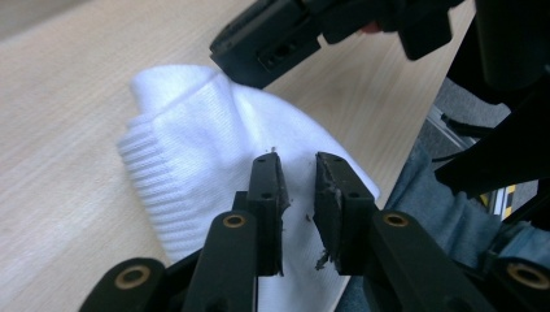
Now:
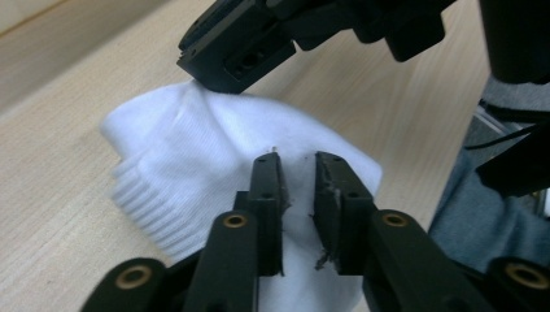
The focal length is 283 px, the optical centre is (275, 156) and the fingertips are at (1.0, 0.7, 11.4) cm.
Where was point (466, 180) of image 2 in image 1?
[422, 173]
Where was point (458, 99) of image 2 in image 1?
[417, 95]
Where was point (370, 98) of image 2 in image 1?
[337, 85]
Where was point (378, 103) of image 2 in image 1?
[344, 90]
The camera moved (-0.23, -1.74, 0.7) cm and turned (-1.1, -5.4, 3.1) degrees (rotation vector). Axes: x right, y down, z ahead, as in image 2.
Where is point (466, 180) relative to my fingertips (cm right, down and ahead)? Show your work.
Same point in image 1: (422, 173)
Lens distortion: small
Corrected for the turn = (422, 173) rotated by (1.1, 5.4, -3.1) degrees = (458, 159)
Shift in y = 159 - 180 = -21 px
Pixels from centre = 159 - 156 = 3 px
Depth = (focal length * move down - pixels from centre * move ahead) / shift = (283 * (-1.74) - 3 * 0.7) / (-21) = (-492.42 - 2.1) / (-21) = -494.52 / (-21) = 23.5 cm
Right of the camera ≈ 16.1 cm
Down from the camera ≈ 2.0 cm
From the fingertips = (right, down, depth) - fingertips = (16.1, 2.0, 23.5) - (1.0, 0.7, 11.4) = (15.1, 1.3, 12.1) cm
Between the fingers? no
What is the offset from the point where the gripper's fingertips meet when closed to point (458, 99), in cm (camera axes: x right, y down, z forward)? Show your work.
Same point in image 1: (417, 95)
Lens distortion: small
Corrected for the turn = (417, 95) rotated by (1.1, 5.4, -3.1) degrees = (449, 77)
Shift in y = 77 - 99 = -22 px
Pixels from centre = 77 - 156 = -79 px
Depth = (focal length * move down - pixels from centre * move ahead) / shift = (283 * (-1.74) - (-79) * 0.7) / (-22) = (-492.42 - (-55.3)) / (-22) = -437.12 / (-22) = 19.9 cm
Right of the camera ≈ 13.1 cm
Down from the camera ≈ -4.0 cm
From the fingertips = (right, down, depth) - fingertips = (13.1, -4.0, 19.9) - (1.0, 0.7, 11.4) = (12.1, -4.7, 8.5) cm
Between the fingers? no
